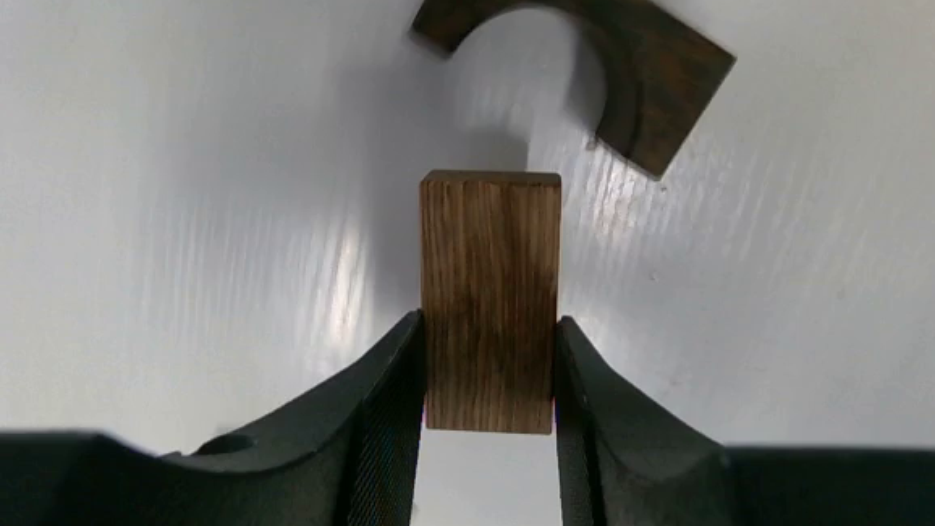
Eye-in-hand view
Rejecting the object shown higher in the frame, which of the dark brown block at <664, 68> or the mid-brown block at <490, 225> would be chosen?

The mid-brown block

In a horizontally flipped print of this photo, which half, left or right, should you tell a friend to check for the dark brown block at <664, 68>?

Left

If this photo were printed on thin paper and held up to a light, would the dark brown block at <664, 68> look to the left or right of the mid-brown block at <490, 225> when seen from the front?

Right

